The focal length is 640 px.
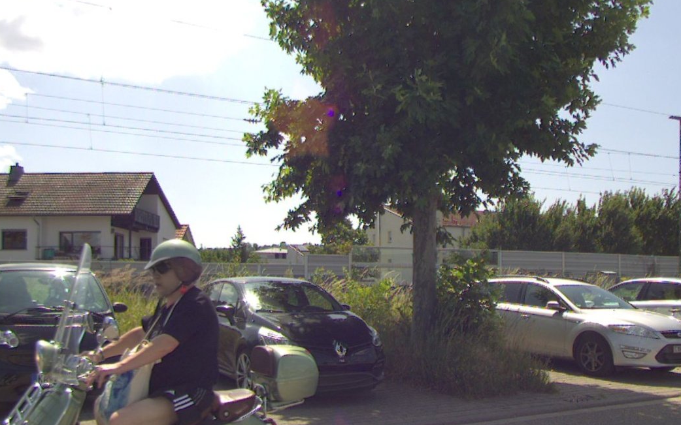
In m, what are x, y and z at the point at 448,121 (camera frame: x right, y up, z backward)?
(1.40, 1.12, -8.47)

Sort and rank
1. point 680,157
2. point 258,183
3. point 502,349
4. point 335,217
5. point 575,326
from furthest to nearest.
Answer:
point 680,157, point 335,217, point 258,183, point 575,326, point 502,349

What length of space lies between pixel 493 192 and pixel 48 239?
41580 millimetres

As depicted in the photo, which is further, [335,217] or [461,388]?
[335,217]

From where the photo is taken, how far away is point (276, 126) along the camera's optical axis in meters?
10.2

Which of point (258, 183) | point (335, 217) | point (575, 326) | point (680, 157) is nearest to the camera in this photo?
point (575, 326)

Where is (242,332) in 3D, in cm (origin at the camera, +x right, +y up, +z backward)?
(-56, -67, -369)

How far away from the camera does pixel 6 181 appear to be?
46543mm

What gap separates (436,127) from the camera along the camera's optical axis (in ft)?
29.5

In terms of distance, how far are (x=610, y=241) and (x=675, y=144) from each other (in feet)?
25.1

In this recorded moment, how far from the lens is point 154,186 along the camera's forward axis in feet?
163

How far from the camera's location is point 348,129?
9167 millimetres

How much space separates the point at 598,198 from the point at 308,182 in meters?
41.6

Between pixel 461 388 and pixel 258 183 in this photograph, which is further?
pixel 258 183

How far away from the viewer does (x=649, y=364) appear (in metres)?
10.6

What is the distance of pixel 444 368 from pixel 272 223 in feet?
11.7

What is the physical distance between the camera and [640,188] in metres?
51.7

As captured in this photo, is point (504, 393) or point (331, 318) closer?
point (331, 318)

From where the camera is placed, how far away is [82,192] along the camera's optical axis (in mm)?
45090

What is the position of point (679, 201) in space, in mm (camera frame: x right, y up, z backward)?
(23477, 707, -44564)

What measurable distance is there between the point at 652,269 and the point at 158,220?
36.7m

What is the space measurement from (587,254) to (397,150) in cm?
3657

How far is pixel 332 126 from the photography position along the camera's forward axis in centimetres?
883
